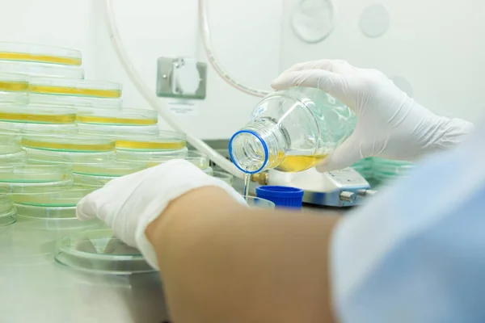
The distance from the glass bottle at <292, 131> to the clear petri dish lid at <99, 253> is 258 mm.
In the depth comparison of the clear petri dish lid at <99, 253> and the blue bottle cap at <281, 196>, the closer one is the clear petri dish lid.
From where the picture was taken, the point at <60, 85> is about 827 mm away.
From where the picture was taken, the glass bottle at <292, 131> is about 797 mm away.
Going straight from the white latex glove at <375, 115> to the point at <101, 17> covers 381 mm.
